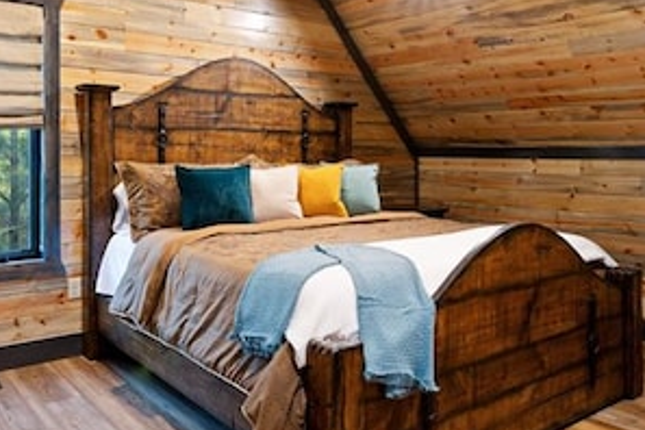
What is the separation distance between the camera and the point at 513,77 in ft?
14.4

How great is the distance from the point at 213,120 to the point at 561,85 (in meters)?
2.25

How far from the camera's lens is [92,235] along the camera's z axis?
386 centimetres

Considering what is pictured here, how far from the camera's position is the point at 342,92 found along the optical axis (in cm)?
521

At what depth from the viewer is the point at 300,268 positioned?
2342 mm

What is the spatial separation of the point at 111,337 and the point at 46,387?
0.44 metres

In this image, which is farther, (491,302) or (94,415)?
(94,415)

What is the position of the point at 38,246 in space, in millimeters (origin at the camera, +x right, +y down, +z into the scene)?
(-1654, 176, 3851)

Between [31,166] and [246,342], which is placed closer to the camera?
[246,342]

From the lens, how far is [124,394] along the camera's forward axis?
3365 mm

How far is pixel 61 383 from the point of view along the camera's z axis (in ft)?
11.5

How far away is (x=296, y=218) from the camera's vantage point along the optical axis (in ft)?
12.9

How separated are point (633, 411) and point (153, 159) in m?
2.94

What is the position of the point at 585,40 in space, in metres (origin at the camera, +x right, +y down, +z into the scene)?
(1.51, -1.01, 3.81)

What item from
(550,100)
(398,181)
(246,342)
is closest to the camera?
(246,342)

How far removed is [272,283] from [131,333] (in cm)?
145

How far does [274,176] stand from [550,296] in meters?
1.77

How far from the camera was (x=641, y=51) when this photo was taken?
3.66m

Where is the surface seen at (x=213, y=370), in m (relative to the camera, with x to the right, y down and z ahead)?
(-0.42, 0.59, 2.60)

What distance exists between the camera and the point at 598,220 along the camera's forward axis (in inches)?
178

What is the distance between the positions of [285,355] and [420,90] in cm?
337

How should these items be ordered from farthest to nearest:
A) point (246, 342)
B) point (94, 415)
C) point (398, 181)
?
point (398, 181) → point (94, 415) → point (246, 342)

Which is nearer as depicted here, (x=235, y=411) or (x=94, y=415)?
(x=235, y=411)
